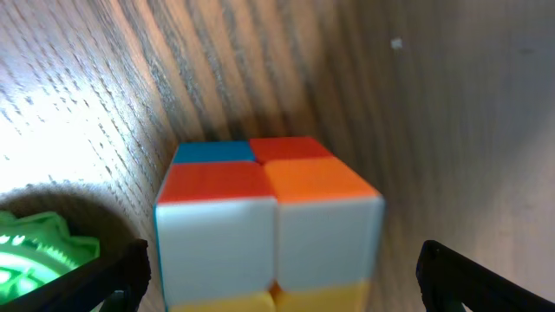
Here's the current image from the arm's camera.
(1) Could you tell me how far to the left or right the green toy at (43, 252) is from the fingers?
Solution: 6.8 cm to the left
